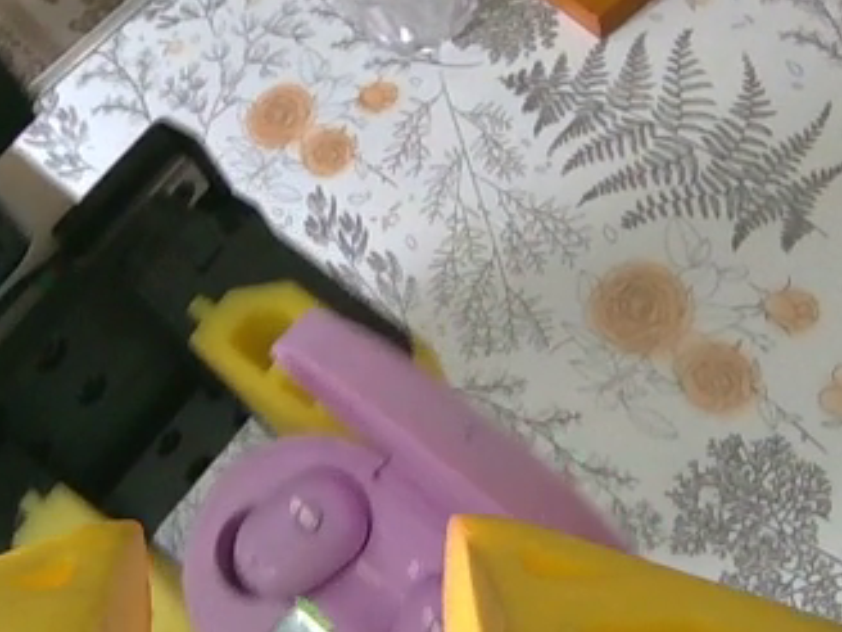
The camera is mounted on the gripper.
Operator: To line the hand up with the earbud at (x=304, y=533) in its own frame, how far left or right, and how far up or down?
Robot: right 0.2cm, then down 3.9cm
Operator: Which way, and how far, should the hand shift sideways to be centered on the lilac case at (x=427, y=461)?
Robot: right 1.6cm
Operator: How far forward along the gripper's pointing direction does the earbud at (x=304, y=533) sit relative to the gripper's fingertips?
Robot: about 4.5cm
